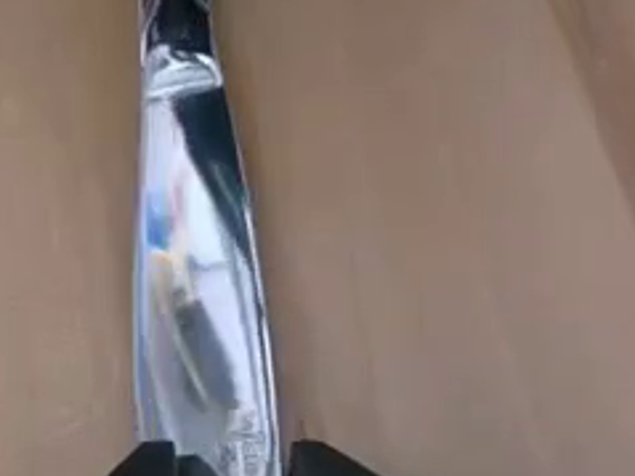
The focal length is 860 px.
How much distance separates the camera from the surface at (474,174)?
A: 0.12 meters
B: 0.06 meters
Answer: A
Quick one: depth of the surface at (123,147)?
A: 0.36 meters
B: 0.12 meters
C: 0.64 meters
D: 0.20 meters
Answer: B
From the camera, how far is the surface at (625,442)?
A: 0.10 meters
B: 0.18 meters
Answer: A
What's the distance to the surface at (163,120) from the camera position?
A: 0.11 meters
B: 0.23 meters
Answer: A
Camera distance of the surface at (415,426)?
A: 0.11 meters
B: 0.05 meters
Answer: A
